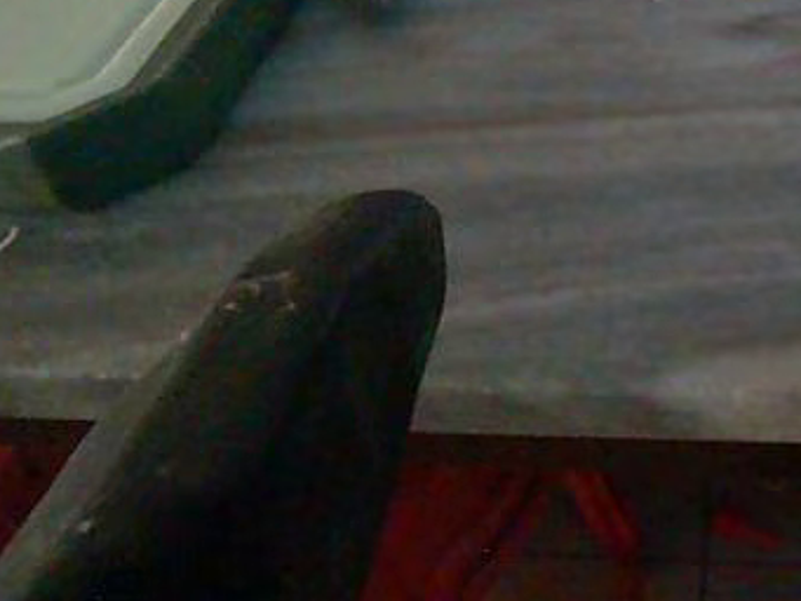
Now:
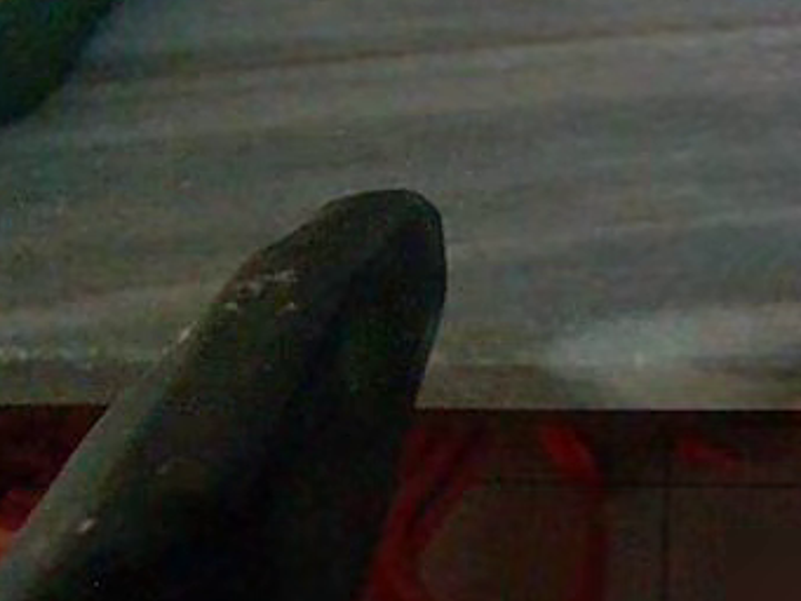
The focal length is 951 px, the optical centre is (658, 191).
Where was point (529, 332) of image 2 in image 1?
[639, 366]
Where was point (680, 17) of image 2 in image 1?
[760, 95]
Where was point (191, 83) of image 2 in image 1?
[328, 146]
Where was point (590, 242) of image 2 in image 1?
[690, 290]
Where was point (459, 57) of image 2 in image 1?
[564, 127]
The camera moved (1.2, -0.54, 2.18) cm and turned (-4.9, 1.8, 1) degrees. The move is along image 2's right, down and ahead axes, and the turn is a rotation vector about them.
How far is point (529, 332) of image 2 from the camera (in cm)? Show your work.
Match in image 1: (639, 366)
Lens distortion: small
Corrected for the turn = (639, 366) rotated by (4.9, -1.8, -1) degrees = (612, 284)
Disparity in x = 612 - 529 = 83 px
Pixels from centre = 612 - 658 = -46 px
Depth = (focal length × move right - pixels from centre × move ahead) / disparity = (951 × 1.2 - (-46) × 2.18) / 83 = (1141.2 - (-100.28)) / 83 = 1241.48 / 83 = 15.0 cm
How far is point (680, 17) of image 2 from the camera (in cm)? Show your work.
Match in image 1: (760, 95)
Lens distortion: small
Corrected for the turn = (760, 95) rotated by (4.9, -1.8, -1) degrees = (729, 11)
Disparity in x = 729 - 680 = 49 px
Pixels from centre = 729 - 658 = 71 px
Depth = (focal length × move right - pixels from centre × move ahead) / disparity = (951 × 1.2 - 71 × 2.18) / 49 = (1141.2 - 154.78) / 49 = 986.42 / 49 = 20.1 cm
